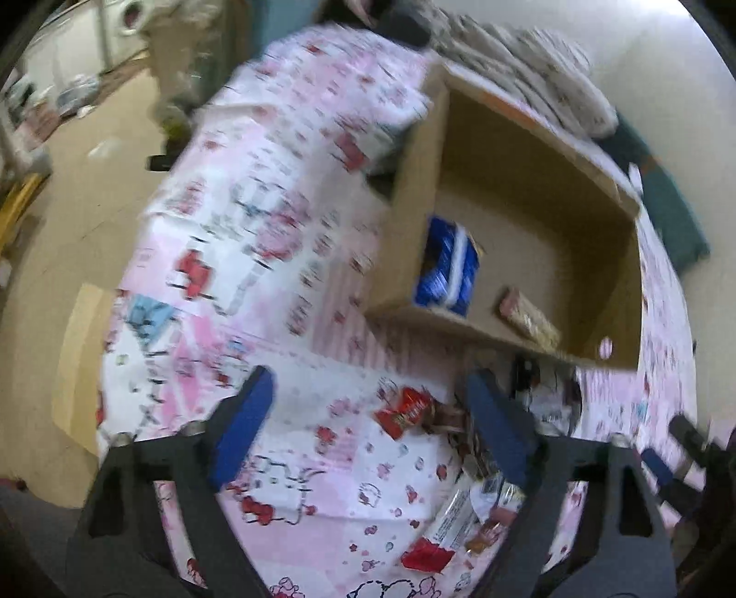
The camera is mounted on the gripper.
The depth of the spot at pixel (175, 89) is 364 mm.
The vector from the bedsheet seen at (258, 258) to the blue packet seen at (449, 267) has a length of 150 mm.
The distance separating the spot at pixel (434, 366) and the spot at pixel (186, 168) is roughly 330 mm.
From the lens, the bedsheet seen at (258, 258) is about 214 mm away.
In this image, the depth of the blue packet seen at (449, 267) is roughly 210 mm.
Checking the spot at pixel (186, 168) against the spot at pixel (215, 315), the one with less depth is the spot at pixel (215, 315).
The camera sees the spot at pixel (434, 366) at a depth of 227 mm.
